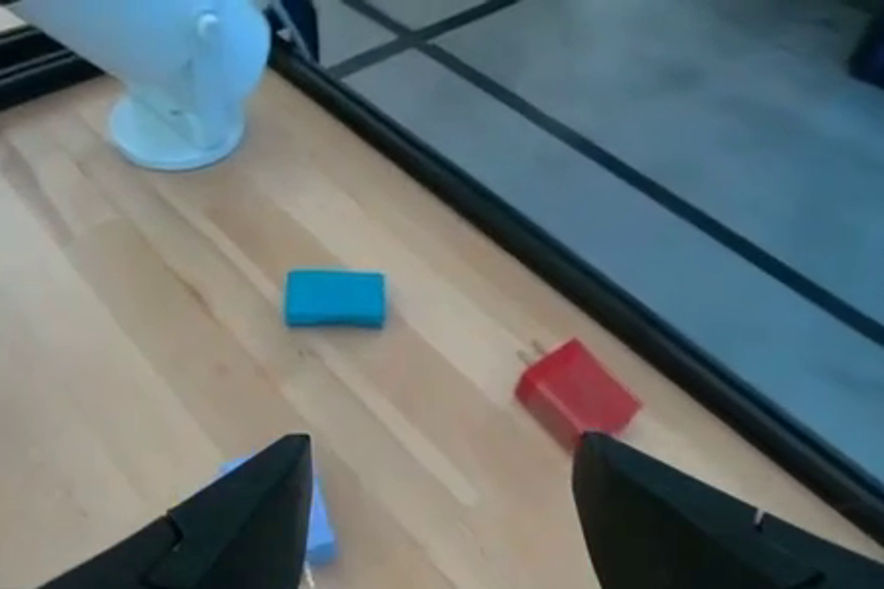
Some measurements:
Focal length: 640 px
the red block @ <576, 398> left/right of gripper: right
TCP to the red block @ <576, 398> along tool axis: 23 cm
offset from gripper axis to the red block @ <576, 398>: right: 9 cm, then down: 10 cm
